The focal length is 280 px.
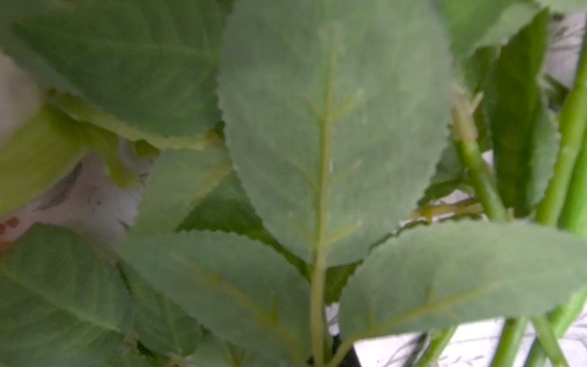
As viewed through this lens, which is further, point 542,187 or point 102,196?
point 102,196

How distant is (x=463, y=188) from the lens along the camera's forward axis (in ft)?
0.30

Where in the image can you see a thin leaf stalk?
[320,286]

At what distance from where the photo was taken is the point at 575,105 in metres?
0.07

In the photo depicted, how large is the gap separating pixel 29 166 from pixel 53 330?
2.28 inches

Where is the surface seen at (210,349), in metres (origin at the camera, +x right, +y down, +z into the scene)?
(-0.030, 0.058, 0.108)

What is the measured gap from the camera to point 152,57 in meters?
0.07

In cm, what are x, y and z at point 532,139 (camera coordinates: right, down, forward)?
(6.8, -1.2, 7.4)

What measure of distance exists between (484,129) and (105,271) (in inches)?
5.30

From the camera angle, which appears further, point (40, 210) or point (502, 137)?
point (40, 210)

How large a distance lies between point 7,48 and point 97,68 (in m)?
0.02

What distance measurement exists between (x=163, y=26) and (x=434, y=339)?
0.12 metres

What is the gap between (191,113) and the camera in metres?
0.07

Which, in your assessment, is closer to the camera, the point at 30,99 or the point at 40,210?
the point at 30,99

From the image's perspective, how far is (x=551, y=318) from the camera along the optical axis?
8.5 centimetres

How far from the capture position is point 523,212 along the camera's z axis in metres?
0.08

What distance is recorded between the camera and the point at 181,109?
7.0cm

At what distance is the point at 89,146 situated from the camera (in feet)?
0.28
